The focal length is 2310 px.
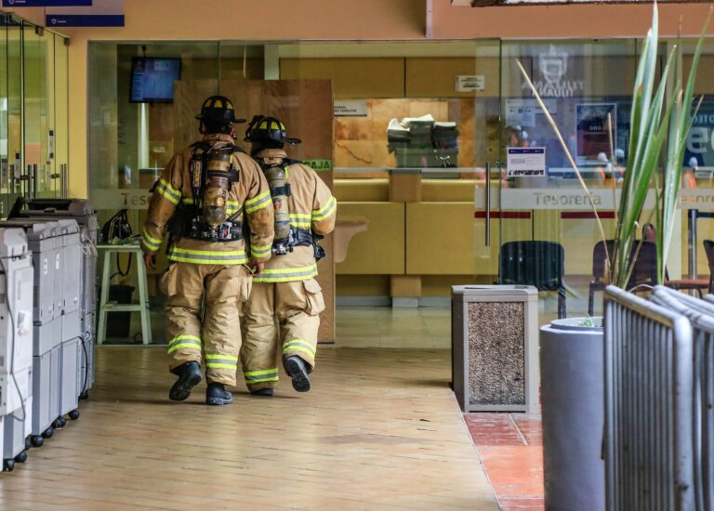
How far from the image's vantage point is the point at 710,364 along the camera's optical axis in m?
5.50

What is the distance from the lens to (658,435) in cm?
625

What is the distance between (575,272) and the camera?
1838 cm

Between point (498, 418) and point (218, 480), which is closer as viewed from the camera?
point (218, 480)

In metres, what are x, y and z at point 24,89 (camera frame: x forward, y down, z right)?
(16.68, -1.20, -2.40)

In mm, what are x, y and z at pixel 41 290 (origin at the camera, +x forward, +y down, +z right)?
(11468, 173, -1569)

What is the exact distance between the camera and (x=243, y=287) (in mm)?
14104

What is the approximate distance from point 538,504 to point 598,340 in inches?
50.1

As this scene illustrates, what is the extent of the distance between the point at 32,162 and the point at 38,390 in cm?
564

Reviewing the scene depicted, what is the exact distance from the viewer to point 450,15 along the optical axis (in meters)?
18.3

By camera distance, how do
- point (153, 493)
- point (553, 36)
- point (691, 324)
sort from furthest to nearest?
point (553, 36) > point (153, 493) > point (691, 324)

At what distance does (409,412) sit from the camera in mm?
13873

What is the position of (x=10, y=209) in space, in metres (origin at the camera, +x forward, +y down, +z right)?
(15.80, -0.32, -2.37)

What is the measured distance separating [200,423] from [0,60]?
12.5ft

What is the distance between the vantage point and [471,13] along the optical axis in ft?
60.0

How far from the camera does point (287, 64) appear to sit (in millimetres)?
19009

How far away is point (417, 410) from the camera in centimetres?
1396

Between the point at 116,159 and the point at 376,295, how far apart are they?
6.85m

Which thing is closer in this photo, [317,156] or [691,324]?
[691,324]

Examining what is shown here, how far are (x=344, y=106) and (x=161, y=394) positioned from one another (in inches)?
484

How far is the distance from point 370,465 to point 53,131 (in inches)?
291

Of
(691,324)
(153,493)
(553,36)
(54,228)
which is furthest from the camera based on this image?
(553,36)
